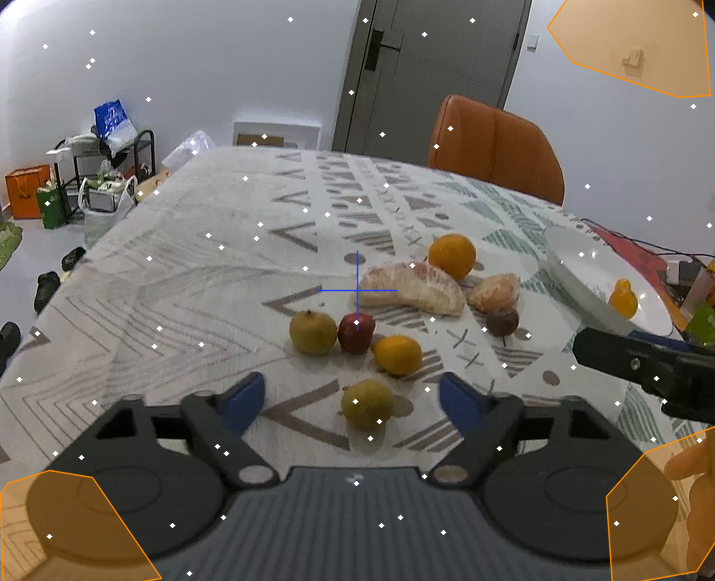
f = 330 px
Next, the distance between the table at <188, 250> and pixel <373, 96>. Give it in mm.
1623
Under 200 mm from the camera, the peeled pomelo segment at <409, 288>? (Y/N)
N
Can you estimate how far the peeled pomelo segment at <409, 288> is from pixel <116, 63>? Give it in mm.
2044
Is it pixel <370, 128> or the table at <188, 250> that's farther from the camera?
pixel <370, 128>
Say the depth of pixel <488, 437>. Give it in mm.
72
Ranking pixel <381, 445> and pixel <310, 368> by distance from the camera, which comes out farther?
pixel <310, 368>
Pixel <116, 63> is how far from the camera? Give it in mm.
1106
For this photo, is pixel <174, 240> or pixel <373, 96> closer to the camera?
pixel <174, 240>
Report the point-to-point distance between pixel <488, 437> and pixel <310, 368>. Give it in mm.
129
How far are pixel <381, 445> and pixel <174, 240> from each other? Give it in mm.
233
